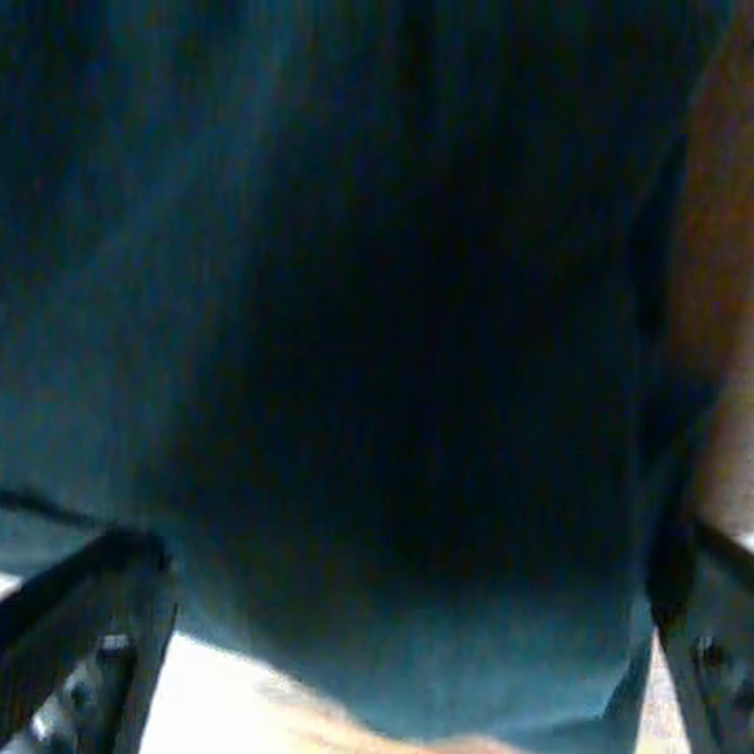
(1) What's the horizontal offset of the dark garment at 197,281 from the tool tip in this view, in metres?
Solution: left 0.030 m
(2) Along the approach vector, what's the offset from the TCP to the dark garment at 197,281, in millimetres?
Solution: about 21 mm
